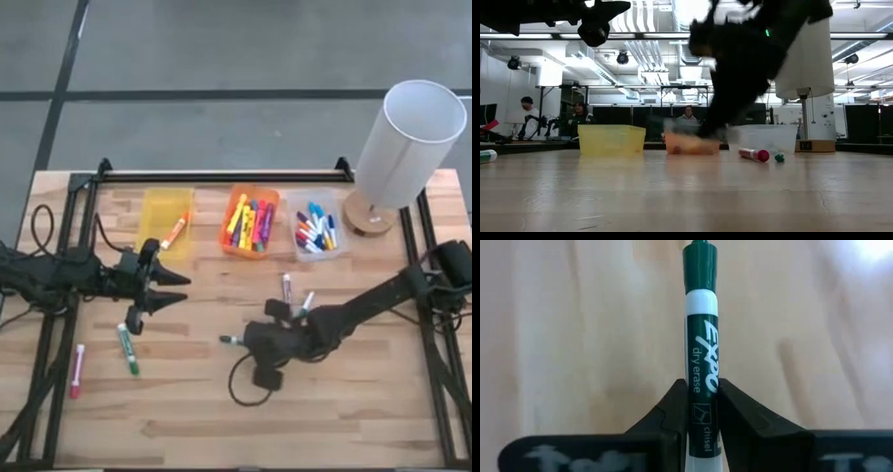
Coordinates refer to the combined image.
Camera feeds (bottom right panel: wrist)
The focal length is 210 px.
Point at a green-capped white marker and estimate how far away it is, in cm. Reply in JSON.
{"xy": [701, 337], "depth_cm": 9.2}
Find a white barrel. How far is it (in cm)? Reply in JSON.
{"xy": [702, 303], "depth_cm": 9.4}
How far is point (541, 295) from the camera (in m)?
0.150
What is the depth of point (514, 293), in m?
0.150
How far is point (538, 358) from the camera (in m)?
0.139
